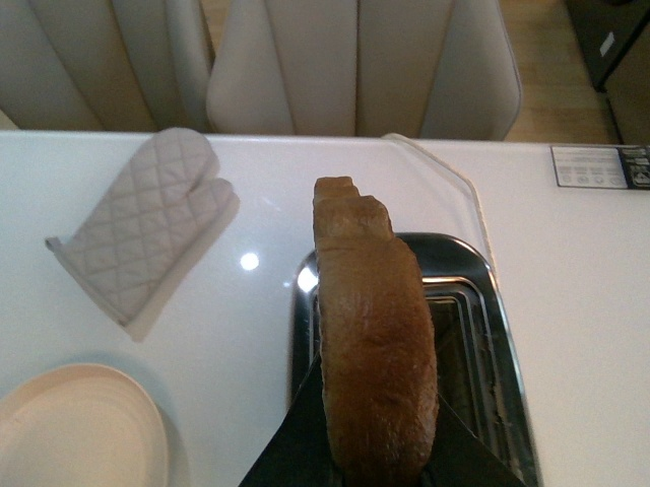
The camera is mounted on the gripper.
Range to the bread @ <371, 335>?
0.062 meters
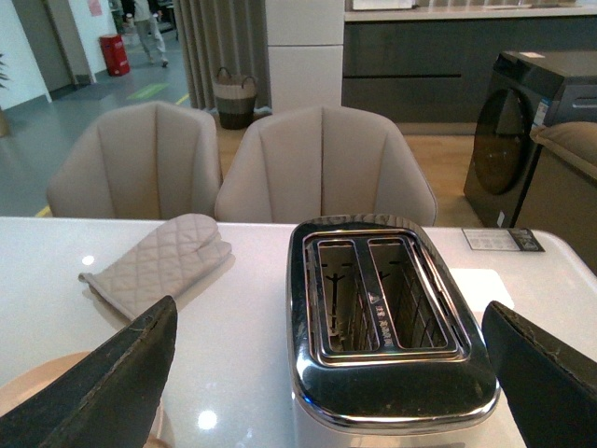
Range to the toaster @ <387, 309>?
0.309 meters
